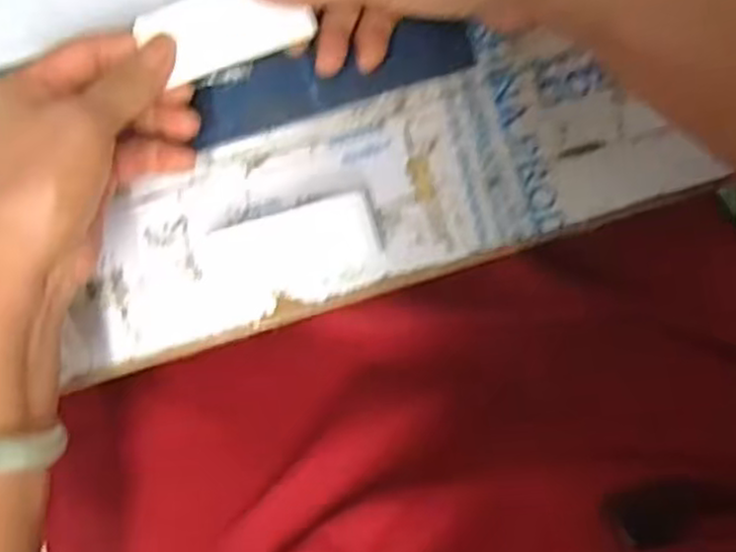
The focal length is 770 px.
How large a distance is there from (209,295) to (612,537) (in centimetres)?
20.5

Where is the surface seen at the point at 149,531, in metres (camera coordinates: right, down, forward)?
(-0.122, 0.143, 0.425)

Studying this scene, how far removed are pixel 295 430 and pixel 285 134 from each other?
0.603 ft

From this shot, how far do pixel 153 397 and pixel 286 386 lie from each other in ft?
0.264

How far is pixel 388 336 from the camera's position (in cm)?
48.0

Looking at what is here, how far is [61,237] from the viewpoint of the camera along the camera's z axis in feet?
0.955

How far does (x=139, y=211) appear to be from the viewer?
1.234 ft

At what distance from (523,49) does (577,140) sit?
2.03 inches

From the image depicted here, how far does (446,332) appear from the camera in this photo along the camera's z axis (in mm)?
479

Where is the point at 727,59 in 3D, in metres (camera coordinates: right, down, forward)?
(0.133, -0.081, 0.297)

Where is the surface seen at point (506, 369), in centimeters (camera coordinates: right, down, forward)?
(8.0, 5.5, 46.8)

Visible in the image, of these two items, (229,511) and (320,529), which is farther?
(229,511)

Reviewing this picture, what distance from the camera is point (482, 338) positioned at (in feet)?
1.556

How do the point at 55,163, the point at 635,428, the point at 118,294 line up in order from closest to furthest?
1. the point at 55,163
2. the point at 118,294
3. the point at 635,428

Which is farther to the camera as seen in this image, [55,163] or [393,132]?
[393,132]

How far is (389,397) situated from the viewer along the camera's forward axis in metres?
0.475

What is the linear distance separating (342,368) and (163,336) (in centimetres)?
13.4

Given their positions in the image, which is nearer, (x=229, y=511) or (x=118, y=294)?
(x=118, y=294)

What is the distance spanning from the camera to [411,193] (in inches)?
14.87

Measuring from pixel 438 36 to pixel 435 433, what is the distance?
0.758 ft

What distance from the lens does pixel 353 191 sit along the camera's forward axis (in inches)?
14.92

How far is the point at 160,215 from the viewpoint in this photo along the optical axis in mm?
377

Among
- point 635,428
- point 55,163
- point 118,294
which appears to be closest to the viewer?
point 55,163
